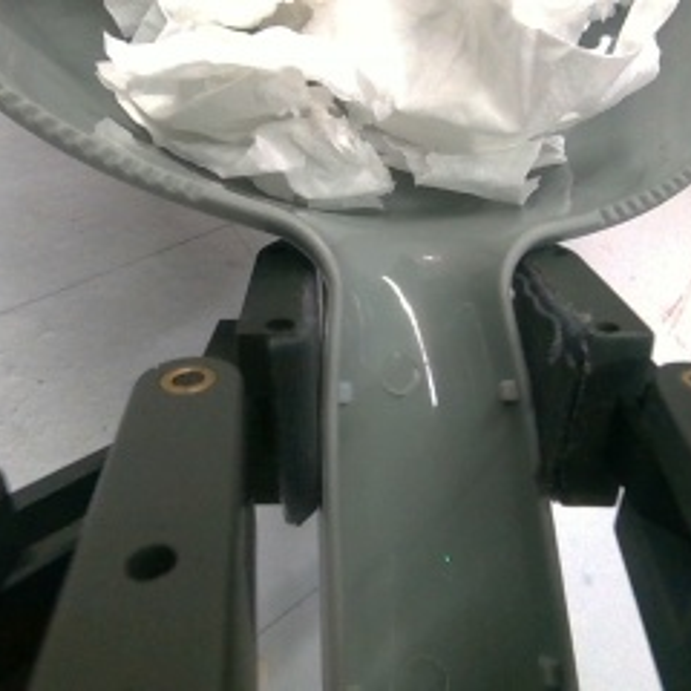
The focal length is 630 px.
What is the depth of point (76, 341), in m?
0.147
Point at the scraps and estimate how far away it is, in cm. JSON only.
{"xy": [367, 87], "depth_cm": 10.1}
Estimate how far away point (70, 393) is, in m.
0.141
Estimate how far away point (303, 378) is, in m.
0.075
